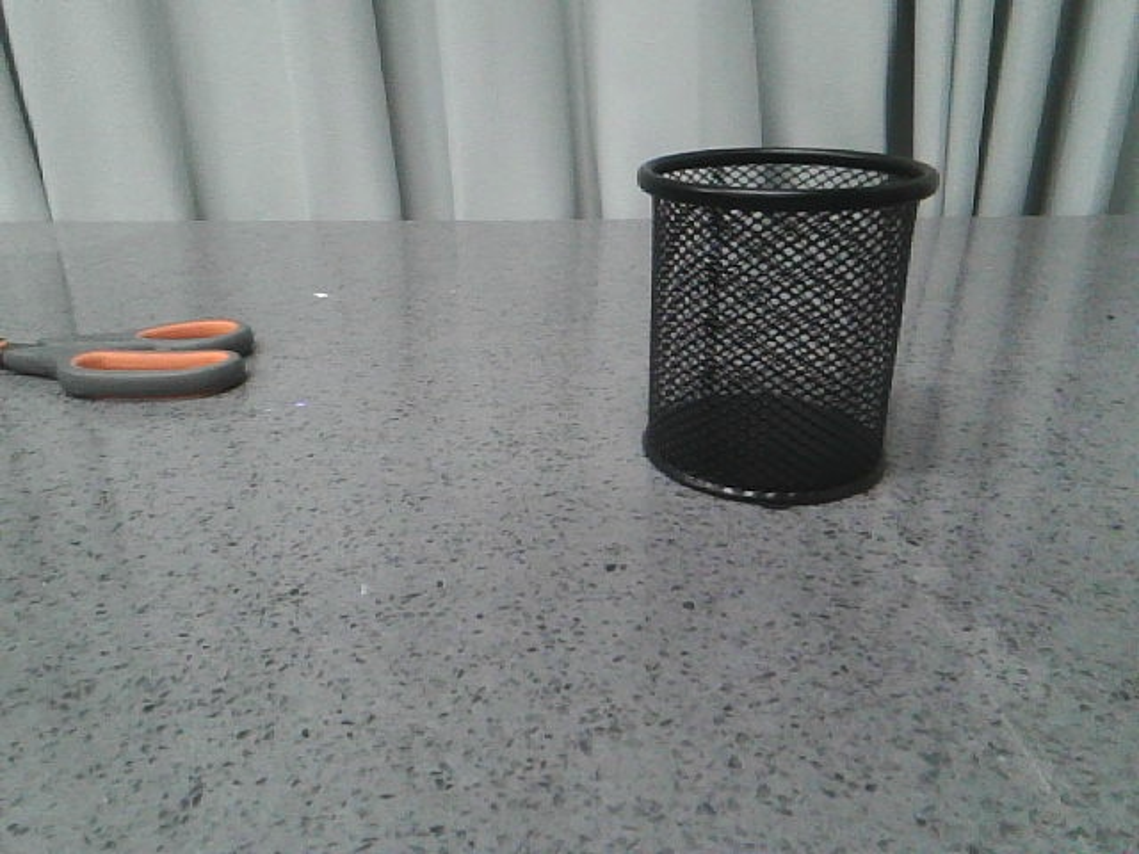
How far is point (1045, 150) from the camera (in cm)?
73.2
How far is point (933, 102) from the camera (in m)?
0.652
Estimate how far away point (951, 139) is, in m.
0.662
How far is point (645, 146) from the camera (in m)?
0.654
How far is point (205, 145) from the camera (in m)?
0.696
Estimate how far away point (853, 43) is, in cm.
65.6
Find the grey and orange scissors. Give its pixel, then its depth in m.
(180, 358), 0.374 m
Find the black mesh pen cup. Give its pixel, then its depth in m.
(778, 314), 0.249 m
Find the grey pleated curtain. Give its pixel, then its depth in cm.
(111, 109), 63.7 cm
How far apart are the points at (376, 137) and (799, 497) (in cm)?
49.8
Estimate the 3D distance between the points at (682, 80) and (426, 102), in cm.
20.0
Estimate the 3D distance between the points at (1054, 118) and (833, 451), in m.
0.615
